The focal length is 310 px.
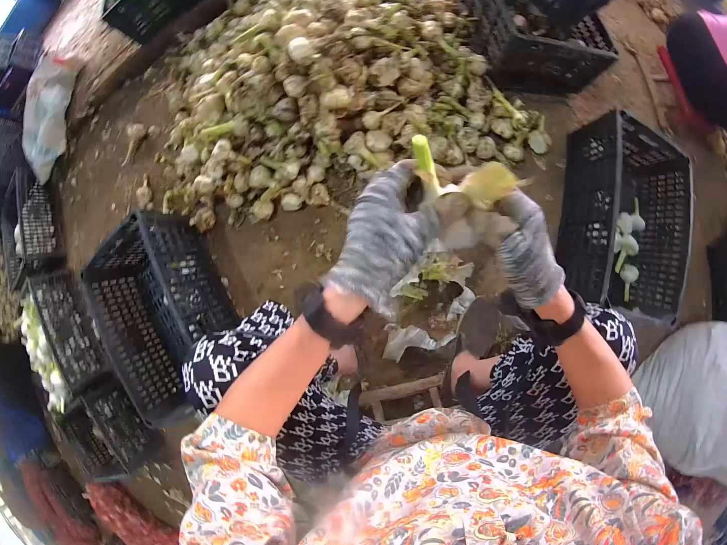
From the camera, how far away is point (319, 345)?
0.875ft

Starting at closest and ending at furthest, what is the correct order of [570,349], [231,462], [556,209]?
1. [231,462]
2. [570,349]
3. [556,209]

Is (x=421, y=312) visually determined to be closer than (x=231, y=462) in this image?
No

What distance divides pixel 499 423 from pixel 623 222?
2.122ft

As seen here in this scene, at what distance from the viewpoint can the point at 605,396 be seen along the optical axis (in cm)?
24.5

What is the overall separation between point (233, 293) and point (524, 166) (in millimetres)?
818

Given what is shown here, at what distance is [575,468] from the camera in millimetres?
191

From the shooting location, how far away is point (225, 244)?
0.77 meters

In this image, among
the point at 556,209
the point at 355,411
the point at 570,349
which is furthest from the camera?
the point at 556,209

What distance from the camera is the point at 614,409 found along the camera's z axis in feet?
0.77

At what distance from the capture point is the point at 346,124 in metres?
0.61

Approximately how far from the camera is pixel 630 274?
2.017ft

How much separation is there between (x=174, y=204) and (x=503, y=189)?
2.757 feet

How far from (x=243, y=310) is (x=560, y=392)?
2.391 ft

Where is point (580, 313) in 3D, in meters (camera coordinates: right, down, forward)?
(0.206, 0.038, 0.243)

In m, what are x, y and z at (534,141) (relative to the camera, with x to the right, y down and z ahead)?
(0.421, -0.331, 0.644)

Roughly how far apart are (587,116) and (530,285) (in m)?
0.82

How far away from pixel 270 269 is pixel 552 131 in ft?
2.72

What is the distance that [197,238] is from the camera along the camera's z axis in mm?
732

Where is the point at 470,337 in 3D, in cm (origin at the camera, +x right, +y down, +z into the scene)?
(24.1, 14.6, 66.4)

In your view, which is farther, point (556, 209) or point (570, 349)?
point (556, 209)

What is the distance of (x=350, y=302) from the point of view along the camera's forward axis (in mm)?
245
